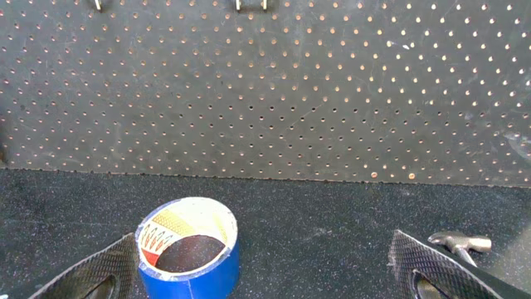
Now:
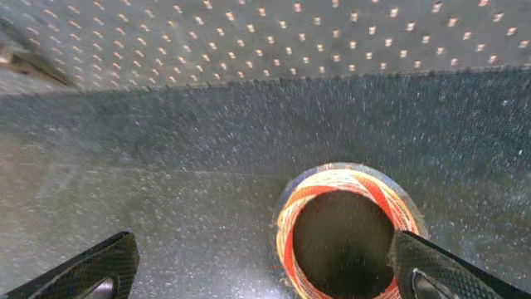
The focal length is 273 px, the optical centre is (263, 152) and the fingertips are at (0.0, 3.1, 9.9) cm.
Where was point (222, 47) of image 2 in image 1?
[144, 145]
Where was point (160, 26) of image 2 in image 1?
[106, 123]
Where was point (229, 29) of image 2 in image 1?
[151, 133]
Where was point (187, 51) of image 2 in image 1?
[118, 145]
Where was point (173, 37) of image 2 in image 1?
[113, 132]
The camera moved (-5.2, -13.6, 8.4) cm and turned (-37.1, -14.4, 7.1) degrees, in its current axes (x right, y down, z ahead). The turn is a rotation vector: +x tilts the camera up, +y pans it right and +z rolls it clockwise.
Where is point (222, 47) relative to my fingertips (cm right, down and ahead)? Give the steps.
In image 1: (144, 145)
Lens distortion: small
Corrected for the turn = (144, 145) rotated by (37.1, 14.4, -7.1) degrees = (190, -41)
Shift in y = -41 − 47 = -88 px
Pixels from centre = -41 − 152 = -193 px
Depth = (focal length × move down − pixels from centre × move ahead) / shift = (273 × (-13.6) − (-193) × 8.4) / (-88) = (-3712.8 − (-1621.2)) / (-88) = -2091.6 / (-88) = 23.8 cm
Right of the camera = (x − centre x) × depth / focal length = (222 − 263) × 23.8 / 273 = -3.6 cm
Down from the camera = (y − centre y) × depth / focal length = (47 − 152) × 23.8 / 273 = -9.2 cm
Offset = (right, down, depth) − fingertips = (-3.6, -9.2, 23.8) − (0.0, 3.1, 9.9) = (-3.6, -12.3, 13.9) cm
Is that point where the fingertips would close? no
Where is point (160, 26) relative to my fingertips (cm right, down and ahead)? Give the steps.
In image 1: (106, 123)
Lens distortion: small
Corrected for the turn = (106, 123) rotated by (37.1, 14.4, -7.1) degrees = (142, -61)
Shift in y = -61 − 26 = -87 px
Pixels from centre = -61 − 152 = -213 px
Depth = (focal length × move down − pixels from centre × move ahead) / shift = (273 × (-13.6) − (-213) × 8.4) / (-87) = (-3712.8 − (-1789.2)) / (-87) = -1923.6 / (-87) = 22.1 cm
Right of the camera ≈ -8.5 cm
Down from the camera ≈ -10.2 cm
Offset = (right, down, depth) − fingertips = (-8.5, -10.2, 22.1) − (0.0, 3.1, 9.9) = (-8.5, -13.3, 12.2) cm
Is that point where the fingertips would close? no
